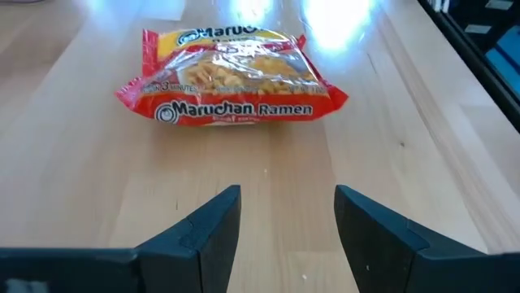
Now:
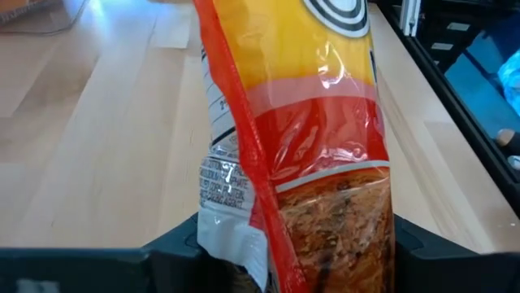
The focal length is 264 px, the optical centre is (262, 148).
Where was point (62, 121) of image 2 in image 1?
[28, 92]
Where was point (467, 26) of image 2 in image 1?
[509, 4]
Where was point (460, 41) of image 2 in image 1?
[498, 23]
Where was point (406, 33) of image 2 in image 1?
[437, 9]
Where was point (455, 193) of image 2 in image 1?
[502, 190]
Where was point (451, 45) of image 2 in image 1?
[488, 28]
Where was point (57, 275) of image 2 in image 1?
on the gripper
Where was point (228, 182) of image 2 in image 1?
moved
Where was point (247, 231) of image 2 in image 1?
moved
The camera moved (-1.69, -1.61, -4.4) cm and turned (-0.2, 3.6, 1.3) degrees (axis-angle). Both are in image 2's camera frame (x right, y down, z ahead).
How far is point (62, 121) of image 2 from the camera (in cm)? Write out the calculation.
Same point in image 1: (28, 92)
Lens distortion: small
Without the rotation = (28, 92) rotated by (0.2, -3.6, -1.3) degrees = (-5, 93)
Shift in x = -5 - 62 = -67 px
Pixels from centre = -5 - 262 = -267 px
Depth = (focal length · move right - pixels from centre · move ahead) / shift = (264 · (-1.69) - (-267) · (-4.4)) / (-67) = (-446.16 - 1174.8) / (-67) = -1620.96 / (-67) = 24.2 cm
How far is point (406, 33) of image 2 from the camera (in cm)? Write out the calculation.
Same point in image 1: (437, 9)
Lens distortion: small
Without the rotation = (437, 9) rotated by (0.2, -3.6, -1.3) degrees = (411, 9)
Shift in y = 9 - 33 = -24 px
Pixels from centre = 9 - 148 = -139 px
Depth = (focal length · move down - pixels from centre · move ahead) / shift = (264 · (-1.61) - (-139) · (-4.4)) / (-24) = (-425.04 - 611.6) / (-24) = -1036.64 / (-24) = 43.2 cm
